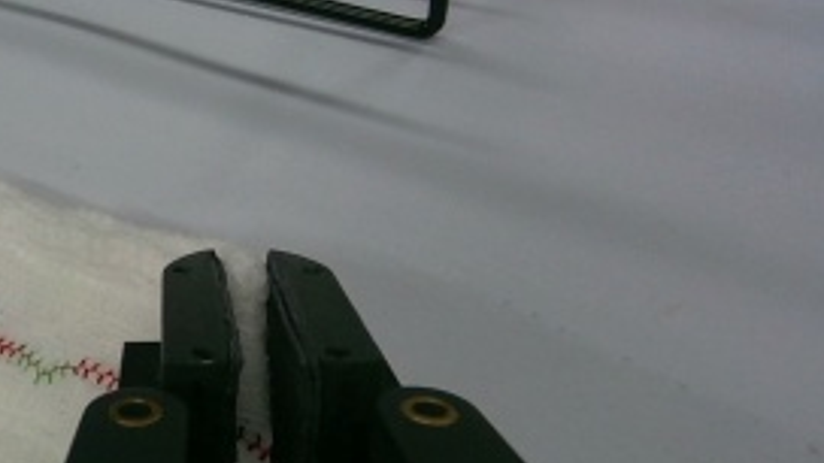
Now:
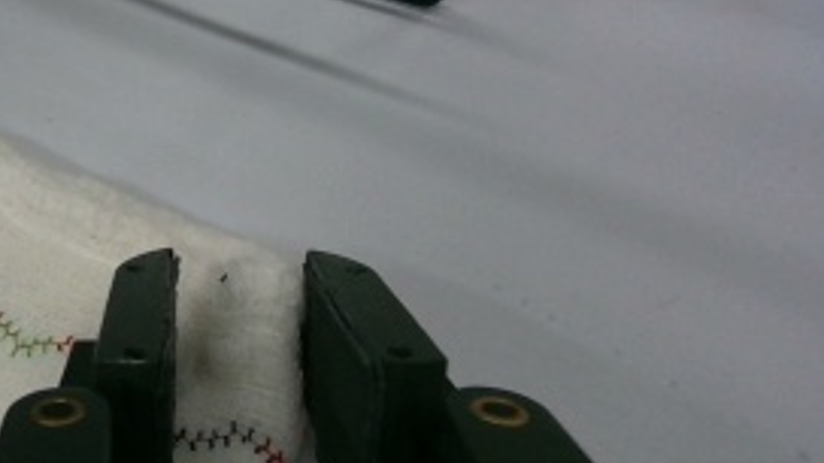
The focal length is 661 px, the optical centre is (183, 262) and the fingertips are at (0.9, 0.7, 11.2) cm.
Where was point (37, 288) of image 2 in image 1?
[55, 319]
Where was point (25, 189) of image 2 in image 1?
[32, 228]
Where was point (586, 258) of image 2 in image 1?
[592, 270]
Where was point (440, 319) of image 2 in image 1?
[458, 334]
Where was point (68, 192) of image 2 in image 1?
[68, 226]
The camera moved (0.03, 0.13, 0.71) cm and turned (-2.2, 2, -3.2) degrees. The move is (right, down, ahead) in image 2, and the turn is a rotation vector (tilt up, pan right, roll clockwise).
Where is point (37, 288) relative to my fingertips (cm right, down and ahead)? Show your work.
Match in image 1: (55, 319)
Lens distortion: small
Corrected for the turn = (55, 319) rotated by (2.2, -2, 3.2) degrees = (29, 286)
Disparity in x = 29 - 37 = -8 px, too small to triangulate
Estimated depth ~ 10.7 cm
Right of the camera = (x - centre x) * depth / focal length = (37 - 183) * 10.7 / 661 = -2.4 cm
Down from the camera = (y - centre y) * depth / focal length = (288 - 262) * 10.7 / 661 = 0.4 cm
Offset = (right, down, depth) - fingertips = (-2.4, 0.4, 10.7) - (0.9, 0.7, 11.2) = (-3.3, -0.3, -0.5) cm
Is that point where the fingertips would close? maybe
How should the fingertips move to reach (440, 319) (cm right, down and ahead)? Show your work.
Match in image 1: (458, 334)
Lens distortion: small
Corrected for the turn = (458, 334) rotated by (2.2, -2, 3.2) degrees = (427, 322)
Disparity in x = 427 - 440 = -13 px
Pixels from centre = 427 - 183 = 244 px
Depth = (focal length * move right - pixels from centre * move ahead) / disparity = (661 * 0.03 - 244 * 0.71) / (-13) = (19.83 - 173.24) / (-13) = -153.41 / (-13) = 11.8 cm
Right of the camera = (x - centre x) * depth / focal length = (440 - 183) * 11.8 / 661 = 4.6 cm
Down from the camera = (y - centre y) * depth / focal length = (319 - 262) * 11.8 / 661 = 1.0 cm
Offset = (right, down, depth) - fingertips = (4.6, 1.0, 11.8) - (0.9, 0.7, 11.2) = (3.7, 0.3, 0.6) cm
Is that point where the fingertips would close? maybe
